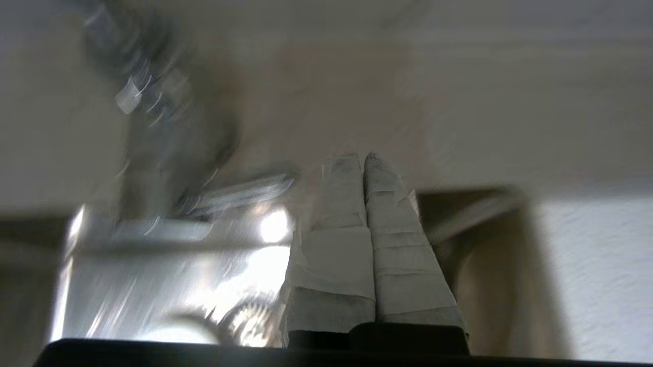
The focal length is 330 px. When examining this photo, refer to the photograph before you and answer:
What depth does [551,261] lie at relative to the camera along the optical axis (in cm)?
25.1

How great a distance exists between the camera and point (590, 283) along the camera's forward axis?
9.71 inches

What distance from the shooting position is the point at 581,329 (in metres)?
0.240

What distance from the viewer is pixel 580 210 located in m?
0.260

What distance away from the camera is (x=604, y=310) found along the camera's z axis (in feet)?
0.798

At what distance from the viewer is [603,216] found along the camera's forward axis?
0.848 ft

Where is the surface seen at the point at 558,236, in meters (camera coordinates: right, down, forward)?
(0.181, 0.041, 0.255)

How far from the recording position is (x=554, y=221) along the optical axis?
0.257 m

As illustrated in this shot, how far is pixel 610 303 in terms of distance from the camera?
245 mm

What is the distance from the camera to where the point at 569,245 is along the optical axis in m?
0.253
